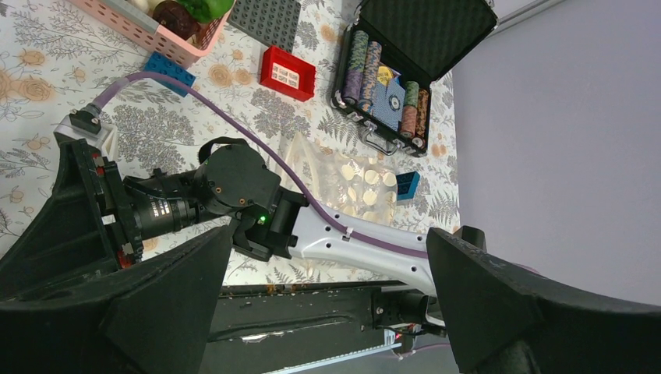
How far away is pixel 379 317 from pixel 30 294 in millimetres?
591

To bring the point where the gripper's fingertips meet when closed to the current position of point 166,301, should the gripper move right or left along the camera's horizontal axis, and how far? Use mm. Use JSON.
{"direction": "left", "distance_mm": 43}

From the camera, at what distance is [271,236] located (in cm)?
35.9

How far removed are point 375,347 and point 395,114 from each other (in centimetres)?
51.7

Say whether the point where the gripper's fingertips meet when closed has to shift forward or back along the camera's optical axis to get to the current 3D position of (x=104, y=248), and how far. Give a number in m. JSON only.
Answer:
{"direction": "forward", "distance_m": 0.105}

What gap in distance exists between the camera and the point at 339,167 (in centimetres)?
61.4

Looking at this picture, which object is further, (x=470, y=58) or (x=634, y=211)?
(x=470, y=58)

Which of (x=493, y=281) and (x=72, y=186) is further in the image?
(x=72, y=186)

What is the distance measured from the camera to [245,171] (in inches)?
11.45

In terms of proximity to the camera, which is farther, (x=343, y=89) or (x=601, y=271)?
(x=601, y=271)

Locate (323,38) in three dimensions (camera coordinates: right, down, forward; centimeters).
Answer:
(-1.9, -32.5, 71.2)

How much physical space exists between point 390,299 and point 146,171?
20.87 inches

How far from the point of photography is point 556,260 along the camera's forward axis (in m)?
0.81

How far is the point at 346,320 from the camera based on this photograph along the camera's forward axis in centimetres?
64.5

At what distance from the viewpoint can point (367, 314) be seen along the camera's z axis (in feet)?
2.24

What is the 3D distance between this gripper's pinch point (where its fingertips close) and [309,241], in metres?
0.21

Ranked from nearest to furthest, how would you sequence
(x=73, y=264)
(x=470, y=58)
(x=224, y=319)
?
(x=73, y=264)
(x=224, y=319)
(x=470, y=58)

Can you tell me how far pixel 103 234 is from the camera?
24.8 centimetres

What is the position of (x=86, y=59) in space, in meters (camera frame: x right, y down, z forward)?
(-0.320, -0.170, 0.430)

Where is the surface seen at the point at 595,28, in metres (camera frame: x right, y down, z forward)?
(0.638, -0.392, 0.801)

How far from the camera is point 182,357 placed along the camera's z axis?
0.330 feet

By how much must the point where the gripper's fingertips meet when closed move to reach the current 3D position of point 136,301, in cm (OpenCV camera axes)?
(-4.3, 0.7, -7.2)

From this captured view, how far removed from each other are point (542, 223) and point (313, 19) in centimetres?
73.9

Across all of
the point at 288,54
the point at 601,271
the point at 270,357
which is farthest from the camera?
the point at 601,271

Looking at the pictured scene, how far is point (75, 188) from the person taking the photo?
0.25m

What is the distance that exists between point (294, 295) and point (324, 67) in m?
0.46

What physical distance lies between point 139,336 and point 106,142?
305mm
